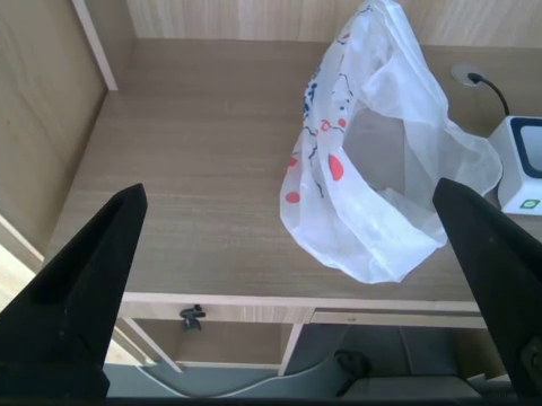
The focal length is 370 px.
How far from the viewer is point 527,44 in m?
0.673

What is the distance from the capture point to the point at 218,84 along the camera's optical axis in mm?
585

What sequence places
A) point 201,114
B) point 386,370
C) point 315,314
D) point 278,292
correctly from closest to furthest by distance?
point 278,292 → point 315,314 → point 201,114 → point 386,370

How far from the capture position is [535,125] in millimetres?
473

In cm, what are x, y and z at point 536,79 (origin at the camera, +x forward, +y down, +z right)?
(63.3, -19.9, 42.6)

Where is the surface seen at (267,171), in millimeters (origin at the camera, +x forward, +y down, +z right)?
(490, -39, -7)

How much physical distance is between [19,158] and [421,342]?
1.043 metres

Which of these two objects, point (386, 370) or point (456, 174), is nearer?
point (456, 174)

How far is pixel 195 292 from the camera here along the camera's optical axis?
390 mm

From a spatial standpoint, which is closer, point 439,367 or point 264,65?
point 264,65

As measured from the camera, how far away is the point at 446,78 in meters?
0.621

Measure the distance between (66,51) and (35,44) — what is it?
0.059 meters

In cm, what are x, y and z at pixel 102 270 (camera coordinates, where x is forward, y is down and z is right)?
(9.1, 1.7, -4.2)

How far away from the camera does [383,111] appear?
0.535 meters

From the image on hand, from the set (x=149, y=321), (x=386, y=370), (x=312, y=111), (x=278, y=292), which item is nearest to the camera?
(x=278, y=292)

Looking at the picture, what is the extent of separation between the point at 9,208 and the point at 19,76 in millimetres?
138

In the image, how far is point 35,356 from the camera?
0.067 meters

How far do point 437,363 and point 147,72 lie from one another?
99.9 cm

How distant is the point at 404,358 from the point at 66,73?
1015 millimetres

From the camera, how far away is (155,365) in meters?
0.982

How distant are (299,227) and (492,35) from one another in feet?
1.740

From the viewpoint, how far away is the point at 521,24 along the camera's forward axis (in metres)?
0.644
